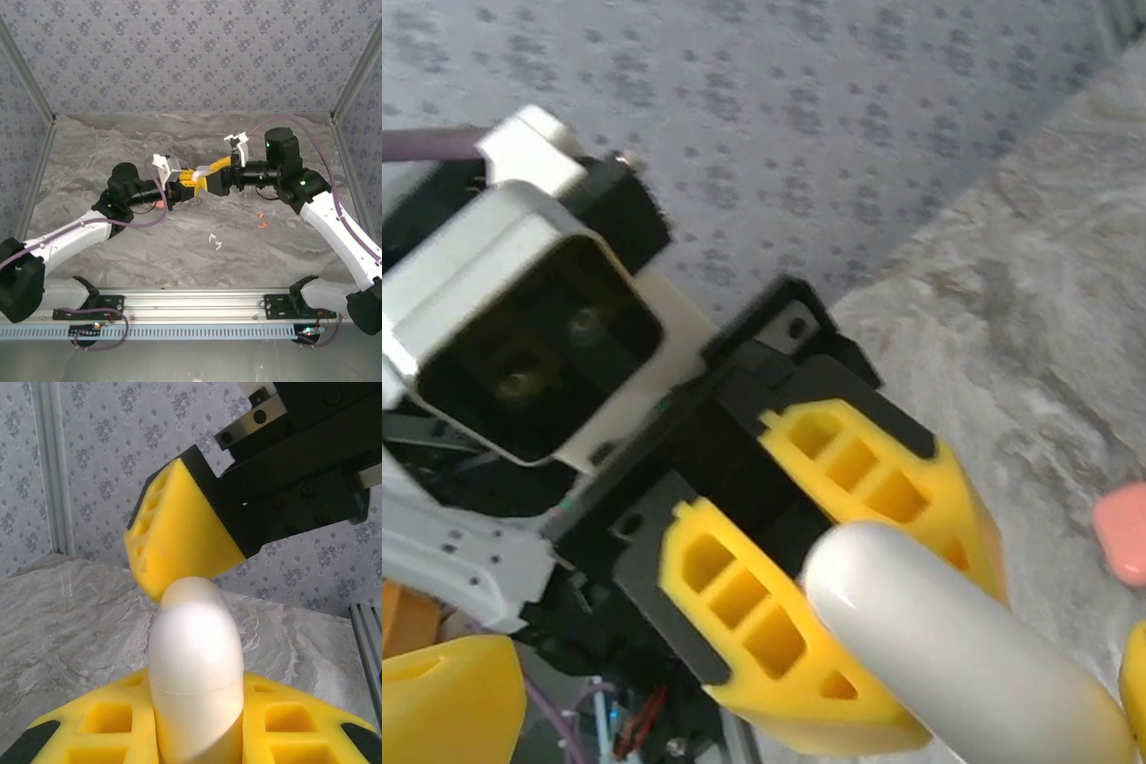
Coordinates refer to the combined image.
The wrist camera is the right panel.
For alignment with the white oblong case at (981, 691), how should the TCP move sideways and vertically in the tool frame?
0.9in right; 0.1in down

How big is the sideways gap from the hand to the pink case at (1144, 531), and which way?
7.4in right

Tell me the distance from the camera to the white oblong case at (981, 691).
3.6in

